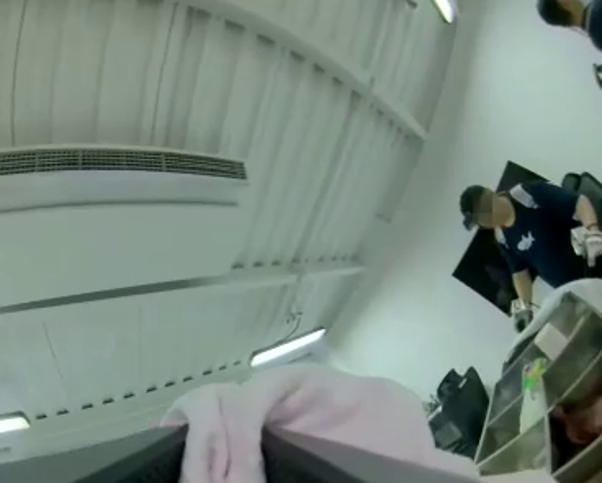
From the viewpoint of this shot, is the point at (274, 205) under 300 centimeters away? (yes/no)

Yes

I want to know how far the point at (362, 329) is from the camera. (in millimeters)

3534 millimeters

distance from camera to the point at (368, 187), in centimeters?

306.5 centimeters

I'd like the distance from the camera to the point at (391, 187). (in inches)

134.6 inches

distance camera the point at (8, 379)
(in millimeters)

842 millimeters

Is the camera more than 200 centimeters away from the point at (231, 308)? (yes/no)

Yes

